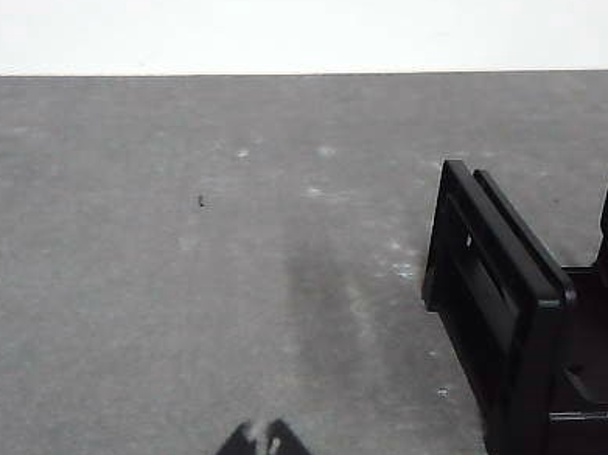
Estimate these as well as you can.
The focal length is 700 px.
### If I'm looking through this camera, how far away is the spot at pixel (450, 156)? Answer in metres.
Looks like 0.541m.

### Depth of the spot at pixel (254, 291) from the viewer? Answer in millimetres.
Its depth is about 373mm.

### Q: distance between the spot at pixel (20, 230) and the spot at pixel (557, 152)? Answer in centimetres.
I'd say 38.7cm.

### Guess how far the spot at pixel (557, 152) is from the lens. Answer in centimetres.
It's about 54.8cm away.

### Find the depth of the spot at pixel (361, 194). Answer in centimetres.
47.8cm, roughly.

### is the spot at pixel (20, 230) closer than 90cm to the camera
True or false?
True.

